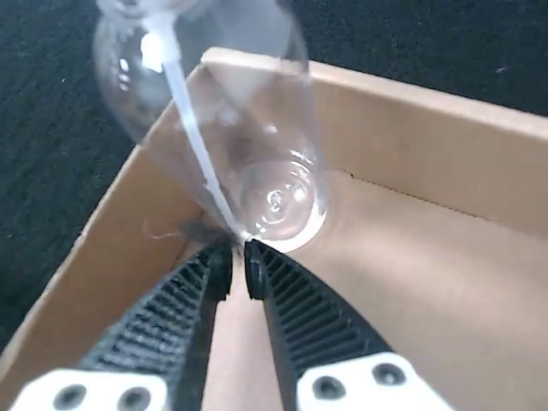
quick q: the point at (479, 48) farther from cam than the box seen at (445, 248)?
yes
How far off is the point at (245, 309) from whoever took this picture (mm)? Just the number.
140
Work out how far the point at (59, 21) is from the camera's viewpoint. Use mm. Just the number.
220
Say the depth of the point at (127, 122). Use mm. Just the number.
181
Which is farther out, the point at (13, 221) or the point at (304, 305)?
point at (13, 221)
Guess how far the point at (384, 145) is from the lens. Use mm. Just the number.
118
